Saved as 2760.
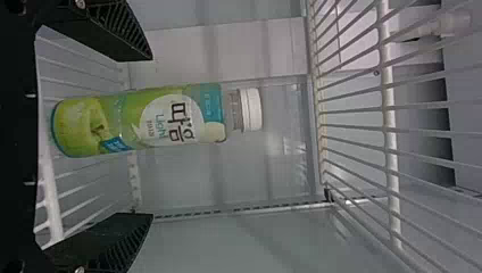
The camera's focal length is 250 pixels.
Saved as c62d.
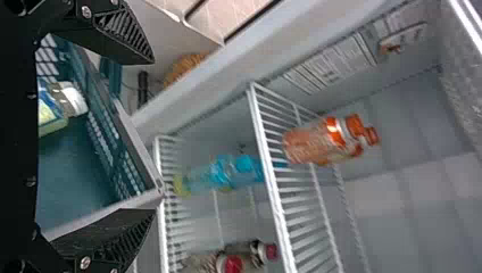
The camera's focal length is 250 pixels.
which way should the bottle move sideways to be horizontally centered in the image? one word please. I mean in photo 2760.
right
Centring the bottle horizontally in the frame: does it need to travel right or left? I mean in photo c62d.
left
